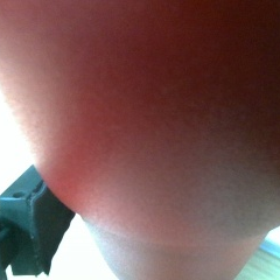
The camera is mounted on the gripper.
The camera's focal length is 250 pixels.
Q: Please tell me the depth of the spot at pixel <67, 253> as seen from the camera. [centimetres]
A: 16.1 centimetres.
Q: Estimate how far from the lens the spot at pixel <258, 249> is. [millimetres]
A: Its depth is about 155 millimetres.
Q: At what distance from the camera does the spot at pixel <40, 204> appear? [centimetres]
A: About 6.9 centimetres.
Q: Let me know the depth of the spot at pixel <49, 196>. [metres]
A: About 0.074 metres.
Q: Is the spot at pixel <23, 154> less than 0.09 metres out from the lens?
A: Nope
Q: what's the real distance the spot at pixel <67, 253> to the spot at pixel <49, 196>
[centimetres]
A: Somewhere around 10.5 centimetres.
